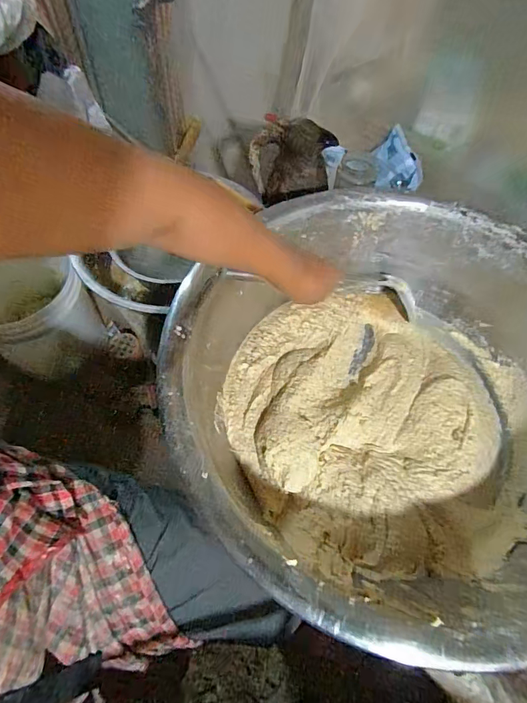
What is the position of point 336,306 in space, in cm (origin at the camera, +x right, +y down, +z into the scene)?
(13.1, -7.8, 71.5)

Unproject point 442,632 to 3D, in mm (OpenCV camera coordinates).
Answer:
(154, 240, 347)

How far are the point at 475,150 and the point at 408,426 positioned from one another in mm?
488

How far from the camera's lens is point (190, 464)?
414 millimetres

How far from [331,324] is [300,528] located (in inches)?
13.21

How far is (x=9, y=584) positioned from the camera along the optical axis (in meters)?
0.331

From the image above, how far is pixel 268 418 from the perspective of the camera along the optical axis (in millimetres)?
565

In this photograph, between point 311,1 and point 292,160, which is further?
point 311,1

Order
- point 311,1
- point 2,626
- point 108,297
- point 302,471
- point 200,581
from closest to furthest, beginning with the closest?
point 2,626 → point 200,581 → point 302,471 → point 108,297 → point 311,1

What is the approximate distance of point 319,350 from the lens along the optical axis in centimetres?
66.5

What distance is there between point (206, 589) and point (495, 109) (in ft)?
2.680

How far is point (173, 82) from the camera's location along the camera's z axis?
1233 mm

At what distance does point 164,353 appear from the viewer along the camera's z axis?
18.92 inches

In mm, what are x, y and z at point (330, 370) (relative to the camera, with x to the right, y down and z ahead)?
(109, 31, 655)

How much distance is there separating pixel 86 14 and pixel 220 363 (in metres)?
1.584

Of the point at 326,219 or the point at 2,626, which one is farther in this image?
the point at 326,219

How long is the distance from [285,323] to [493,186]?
0.423 meters

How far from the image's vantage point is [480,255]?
647 millimetres

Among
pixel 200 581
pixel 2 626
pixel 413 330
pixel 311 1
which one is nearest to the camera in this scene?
pixel 2 626

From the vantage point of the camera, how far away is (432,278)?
70.9 cm

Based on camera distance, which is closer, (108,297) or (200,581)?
(200,581)

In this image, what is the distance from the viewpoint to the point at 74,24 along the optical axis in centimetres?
154.8

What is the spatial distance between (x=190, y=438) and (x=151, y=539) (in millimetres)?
146
